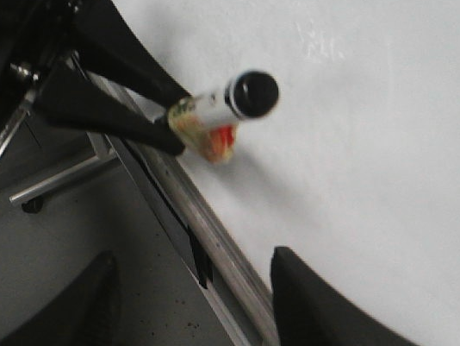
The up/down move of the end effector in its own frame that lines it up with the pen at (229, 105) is 3.8 centimetres up.
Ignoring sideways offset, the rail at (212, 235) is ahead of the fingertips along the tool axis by 13.5 centimetres.
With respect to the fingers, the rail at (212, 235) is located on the right.
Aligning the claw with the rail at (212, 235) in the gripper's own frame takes 1.0 centimetres to the right and 6.4 centimetres down.
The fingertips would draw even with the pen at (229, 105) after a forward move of 4.7 centimetres.
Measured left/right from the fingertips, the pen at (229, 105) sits 1.1 centimetres to the right.
